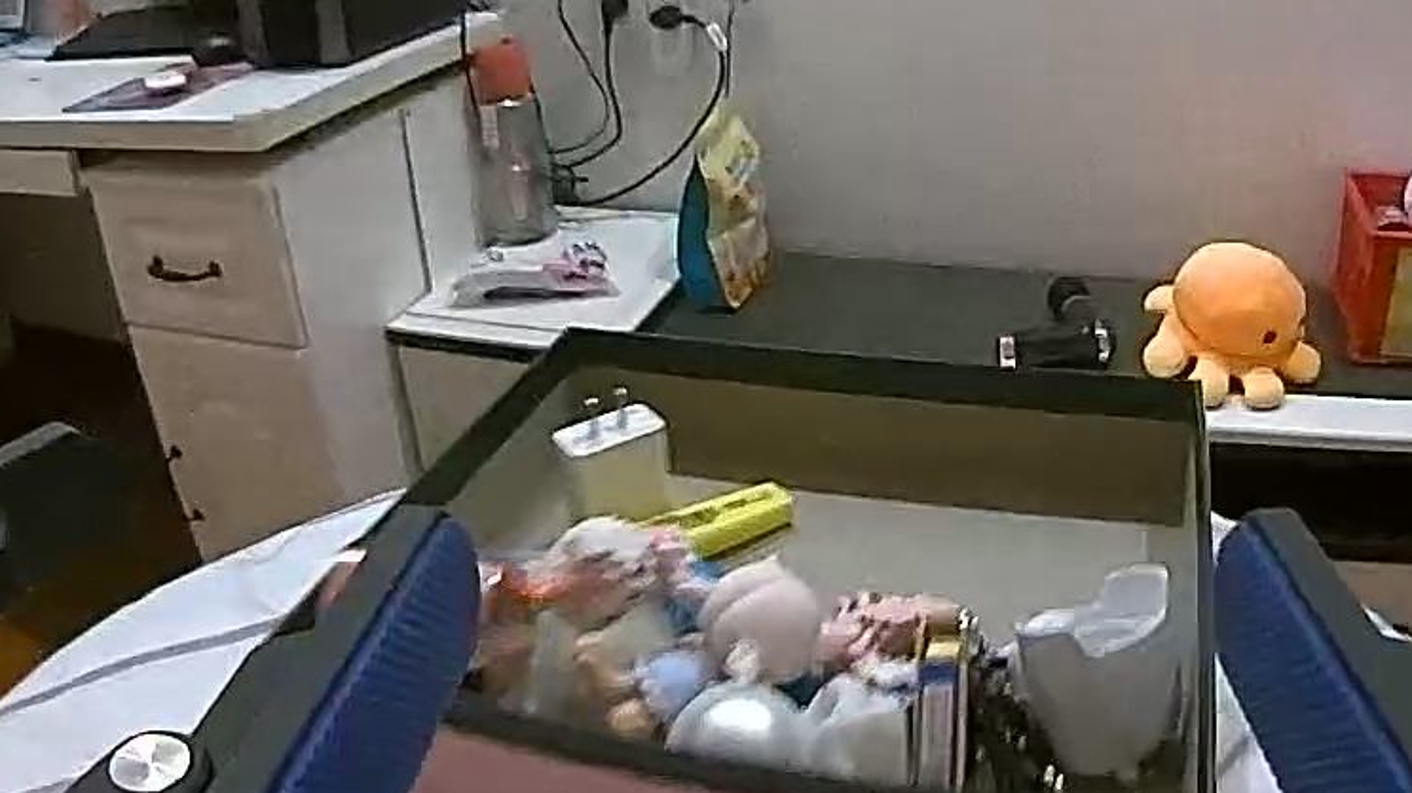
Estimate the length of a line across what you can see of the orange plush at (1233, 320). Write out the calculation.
Actual size ≈ 15.2 cm
Endpoints: (1231, 390), (1237, 242)
Size in the image = √((1237 - 1231)² + (390 - 242)²) = 148 px
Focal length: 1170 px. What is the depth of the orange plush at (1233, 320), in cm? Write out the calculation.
Distance from the camera = focal length × actual size / size in the image = 1170 × 15.2 / 148 = 120.2 cm
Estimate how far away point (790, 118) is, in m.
1.49
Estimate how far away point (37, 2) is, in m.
1.73
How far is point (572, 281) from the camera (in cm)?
131.9
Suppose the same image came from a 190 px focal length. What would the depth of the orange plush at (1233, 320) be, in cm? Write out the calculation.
Distance from the camera = focal length × actual size / size in the image = 190 × 15.2 / 148 = 19.5 cm
